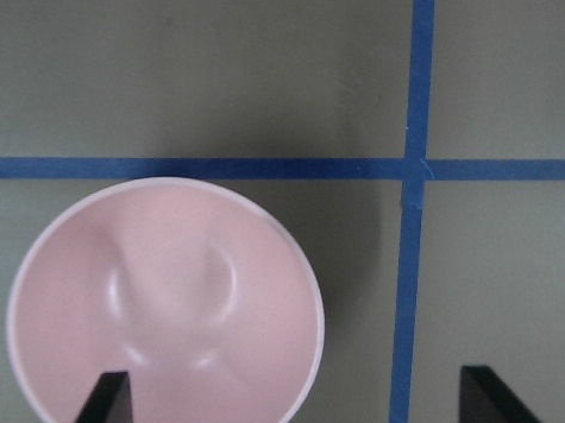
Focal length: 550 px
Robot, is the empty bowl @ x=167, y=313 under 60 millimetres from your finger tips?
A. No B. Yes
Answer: A
